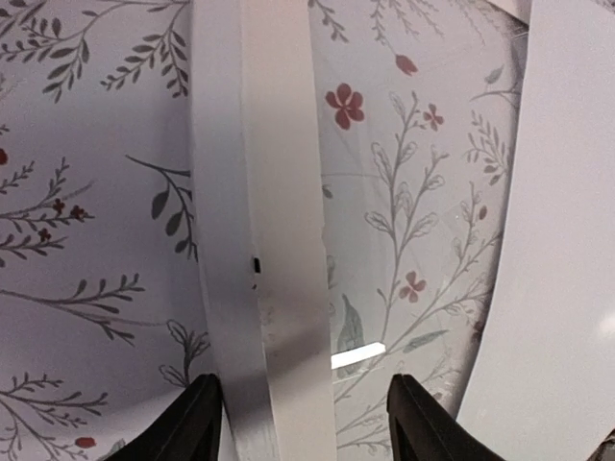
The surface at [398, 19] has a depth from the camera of 12.4 centimeters.
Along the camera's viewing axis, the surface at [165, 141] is 9.2 centimeters out.
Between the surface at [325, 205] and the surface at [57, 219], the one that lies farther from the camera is the surface at [325, 205].
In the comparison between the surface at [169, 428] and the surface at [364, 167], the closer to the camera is the surface at [169, 428].
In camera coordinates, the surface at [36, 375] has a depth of 7.7 centimeters.
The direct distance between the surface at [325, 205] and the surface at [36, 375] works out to 11.9 centimeters.
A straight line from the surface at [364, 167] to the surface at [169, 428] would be 10.5 centimeters long.
